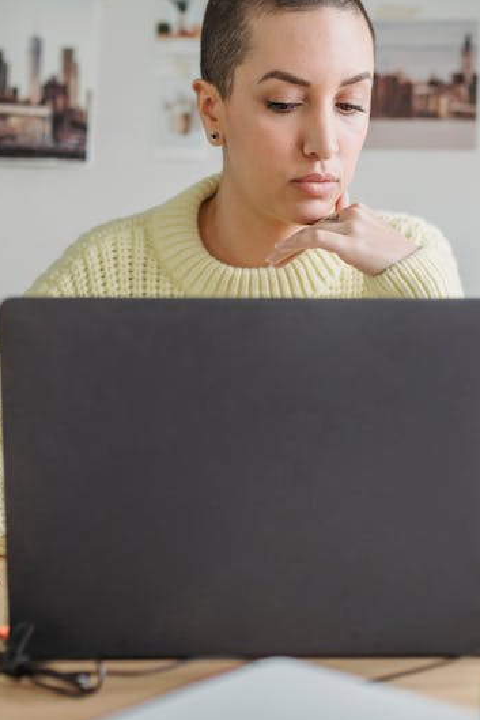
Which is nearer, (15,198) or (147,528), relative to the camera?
(147,528)

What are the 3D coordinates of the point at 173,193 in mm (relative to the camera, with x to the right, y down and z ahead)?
(-147, -365, 2761)

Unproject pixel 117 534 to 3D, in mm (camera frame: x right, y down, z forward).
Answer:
(-84, 119, 855)

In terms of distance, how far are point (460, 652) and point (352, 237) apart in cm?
69

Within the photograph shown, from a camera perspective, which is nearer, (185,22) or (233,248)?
(233,248)

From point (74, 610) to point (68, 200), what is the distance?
1969mm

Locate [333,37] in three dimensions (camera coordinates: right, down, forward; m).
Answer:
(0.11, -0.39, 1.51)

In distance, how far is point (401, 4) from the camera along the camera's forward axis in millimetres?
2727

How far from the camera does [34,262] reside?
277 cm

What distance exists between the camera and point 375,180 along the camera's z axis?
9.03 feet

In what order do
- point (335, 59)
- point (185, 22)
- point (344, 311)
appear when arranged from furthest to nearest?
point (185, 22), point (335, 59), point (344, 311)

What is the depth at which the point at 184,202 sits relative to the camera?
68.1 inches

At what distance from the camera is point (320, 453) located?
0.85m

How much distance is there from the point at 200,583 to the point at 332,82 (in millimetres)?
807

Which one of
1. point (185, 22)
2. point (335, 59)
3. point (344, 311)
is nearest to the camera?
point (344, 311)

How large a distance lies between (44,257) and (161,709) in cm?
219

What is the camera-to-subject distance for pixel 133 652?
89 cm

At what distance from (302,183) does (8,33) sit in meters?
1.40

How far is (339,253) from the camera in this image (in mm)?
1484

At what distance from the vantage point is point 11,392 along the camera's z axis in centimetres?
85

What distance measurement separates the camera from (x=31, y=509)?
2.81 ft

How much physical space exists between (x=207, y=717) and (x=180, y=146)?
86.7 inches

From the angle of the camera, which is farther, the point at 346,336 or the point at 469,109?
the point at 469,109
